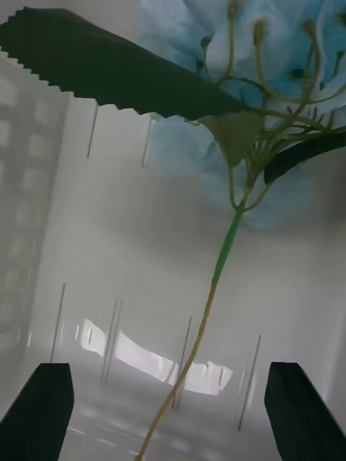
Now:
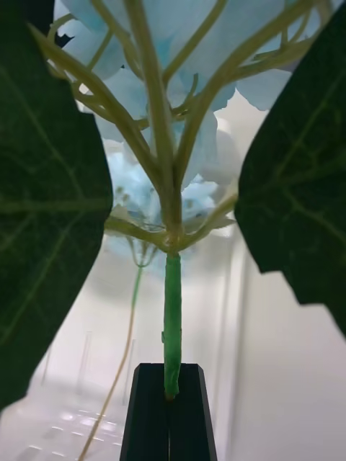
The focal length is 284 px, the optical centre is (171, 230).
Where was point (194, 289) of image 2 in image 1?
[301, 245]
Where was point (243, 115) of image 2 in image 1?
out of view
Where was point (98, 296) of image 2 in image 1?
[130, 244]
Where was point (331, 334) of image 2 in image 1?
out of view
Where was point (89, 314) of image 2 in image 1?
[116, 272]
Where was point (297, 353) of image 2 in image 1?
out of view
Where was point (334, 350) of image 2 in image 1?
out of view
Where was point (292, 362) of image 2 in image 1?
out of view
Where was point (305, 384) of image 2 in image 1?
out of view
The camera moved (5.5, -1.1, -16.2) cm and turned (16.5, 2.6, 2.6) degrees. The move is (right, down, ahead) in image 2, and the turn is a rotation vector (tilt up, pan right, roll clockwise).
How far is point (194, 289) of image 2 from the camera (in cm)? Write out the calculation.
Match in image 1: (301, 245)
Lens distortion: small
Corrected for the turn = (301, 245) rotated by (-16.5, -2.6, -2.6) degrees = (295, 323)
Shift in x = 295 − 194 = 101 px
Pixels from centre = 295 − 171 = 124 px
Depth = (focal length × move right − pixels from centre × move ahead) / shift = (284 × 5.5 − 124 × (-16.2)) / 101 = (1562 − (-2008.8)) / 101 = 3570.8 / 101 = 35.4 cm
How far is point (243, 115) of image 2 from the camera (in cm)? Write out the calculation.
Match in image 1: out of view, so can't triangulate
Depth by eye ≈ 41.2 cm
